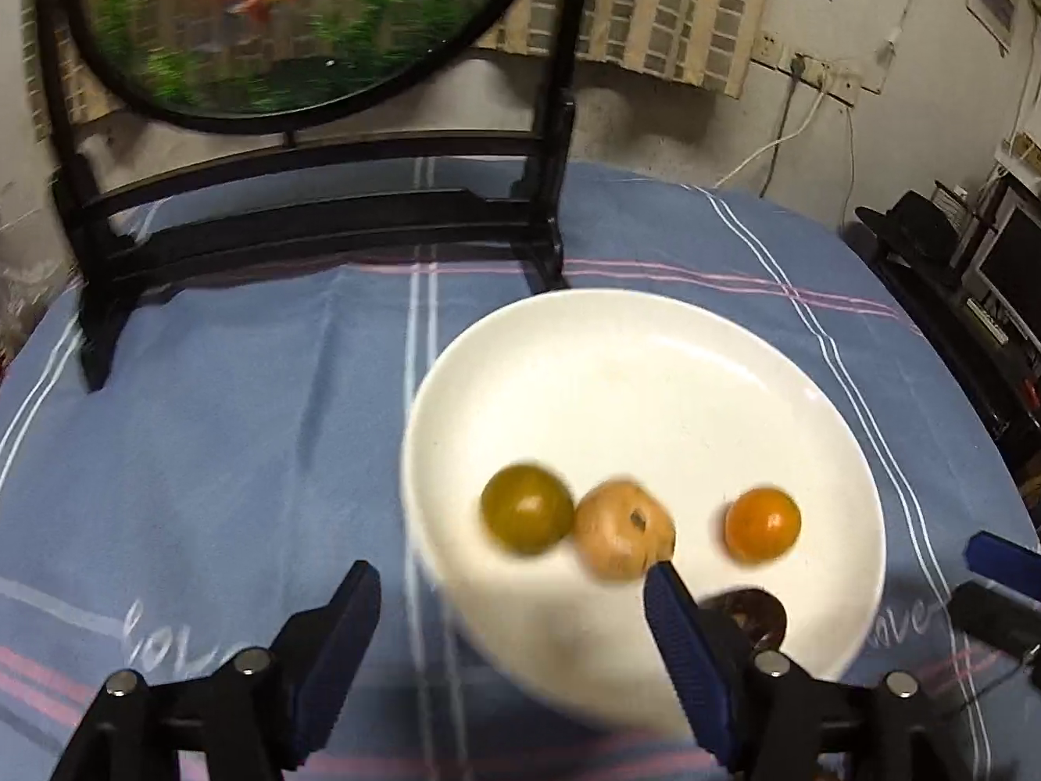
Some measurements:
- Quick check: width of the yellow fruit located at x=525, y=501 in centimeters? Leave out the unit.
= 3.7
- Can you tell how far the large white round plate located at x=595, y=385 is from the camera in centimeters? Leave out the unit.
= 27.1
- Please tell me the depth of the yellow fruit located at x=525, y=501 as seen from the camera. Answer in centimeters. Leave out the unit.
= 18.4
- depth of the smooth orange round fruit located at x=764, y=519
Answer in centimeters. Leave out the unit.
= 19.3
